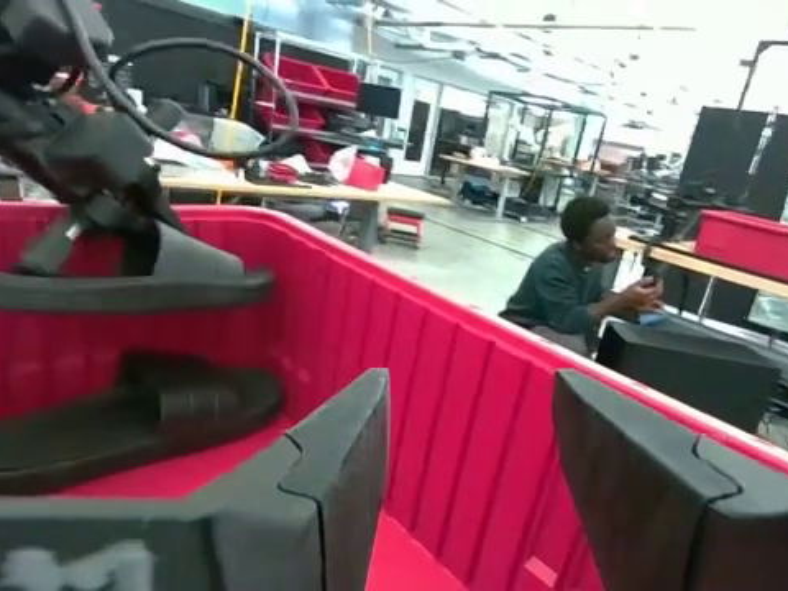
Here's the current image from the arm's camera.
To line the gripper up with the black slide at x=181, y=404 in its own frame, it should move 22.4 cm left and 19.9 cm down.
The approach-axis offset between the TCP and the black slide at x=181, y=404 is 31.0 cm.
